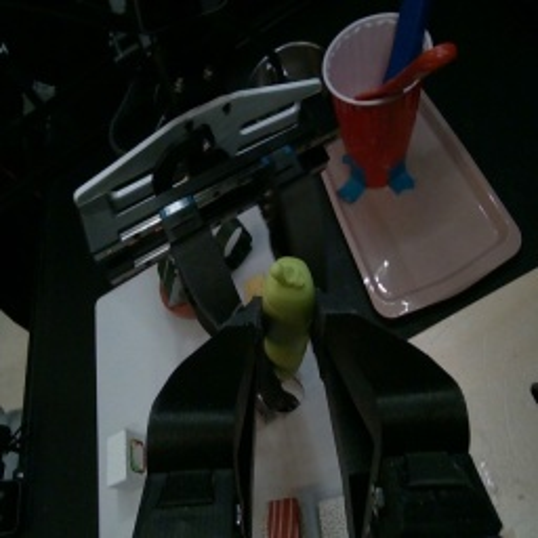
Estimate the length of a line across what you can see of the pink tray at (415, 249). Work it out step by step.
Actual size ≈ 14.7 cm
Opposite edges: (348, 242), (480, 173)
Size in pixels = √((480 - 348)² + (242 - 173)²) = 149 px
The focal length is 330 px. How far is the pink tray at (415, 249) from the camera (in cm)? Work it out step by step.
Depth = focal length · actual size / size in pixels = 330 · 14.7 / 149 = 32.6 cm
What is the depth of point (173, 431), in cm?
7.1
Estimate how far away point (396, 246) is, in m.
0.347
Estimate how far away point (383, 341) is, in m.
0.094
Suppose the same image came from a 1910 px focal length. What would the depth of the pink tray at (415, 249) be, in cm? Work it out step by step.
Depth = focal length · actual size / size in pixels = 1910 · 14.7 / 149 = 188.4 cm
